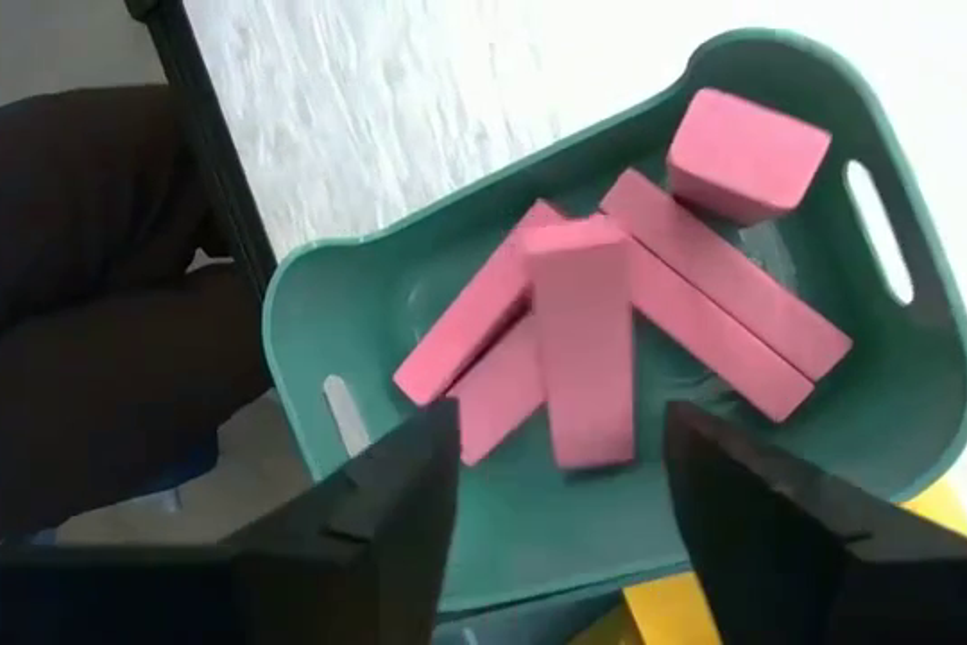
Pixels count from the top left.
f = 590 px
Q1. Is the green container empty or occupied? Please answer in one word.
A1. Occupied

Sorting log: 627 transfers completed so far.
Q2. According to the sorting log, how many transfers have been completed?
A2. 627 transfers

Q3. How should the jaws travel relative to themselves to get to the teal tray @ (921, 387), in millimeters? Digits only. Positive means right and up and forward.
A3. [75, 0, 15]

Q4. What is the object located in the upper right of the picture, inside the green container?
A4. It is a pink block.

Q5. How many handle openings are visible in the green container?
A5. There are two handle openings visible.

